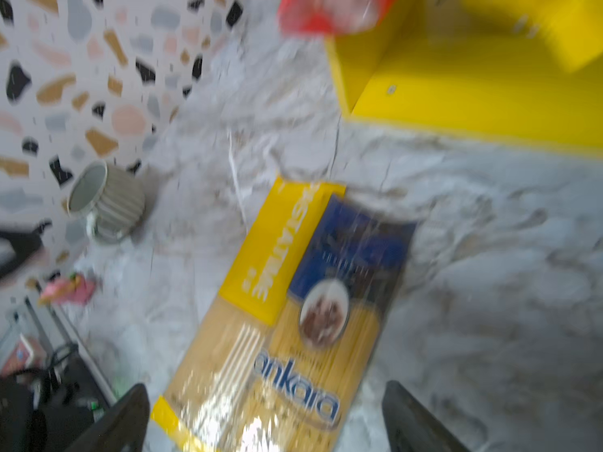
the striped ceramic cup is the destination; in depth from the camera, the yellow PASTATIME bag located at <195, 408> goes farther
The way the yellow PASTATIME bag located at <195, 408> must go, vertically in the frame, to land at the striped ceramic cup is up.
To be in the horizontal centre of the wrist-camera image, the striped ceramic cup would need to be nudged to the right.
